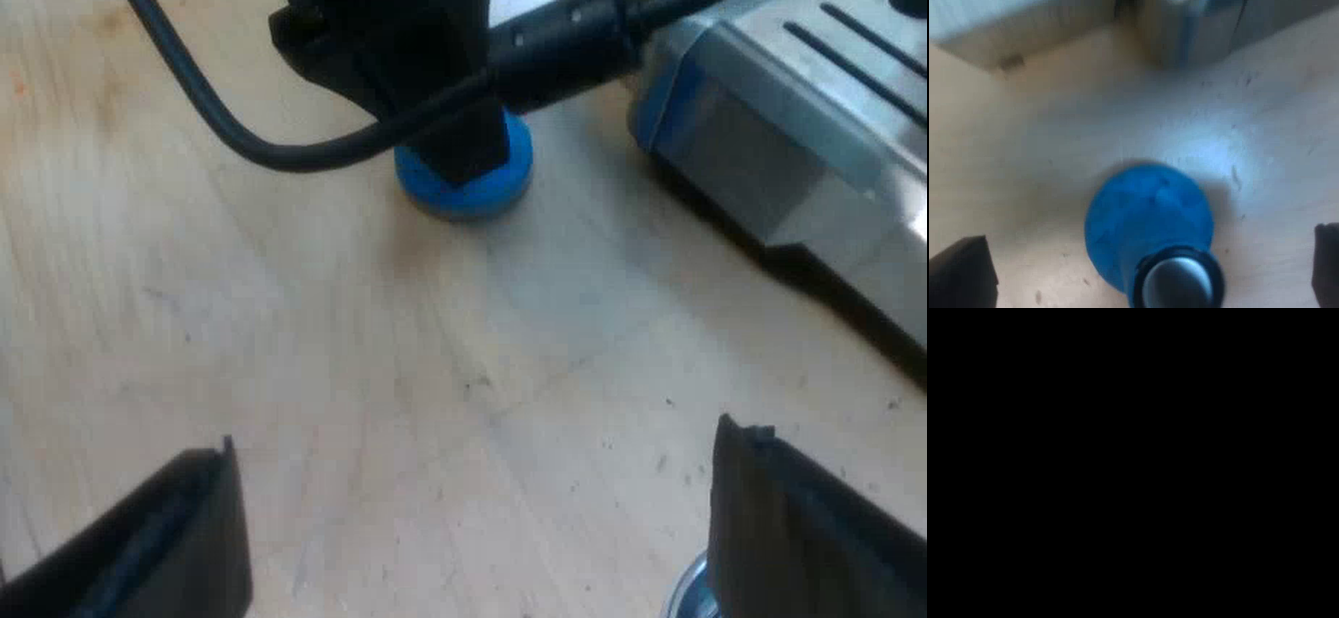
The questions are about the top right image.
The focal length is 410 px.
3D distance between the blue tamper located at [1148, 217] and point [990, 229] - 0.067m
viewer distance to the blue tamper located at [1148, 217] - 0.131m
farther of point [996, 42] and point [1289, 85] - point [1289, 85]
depth offset point [990, 229] relative to point [975, 65] - 0.022m
viewer distance to point [1292, 127] - 0.166m
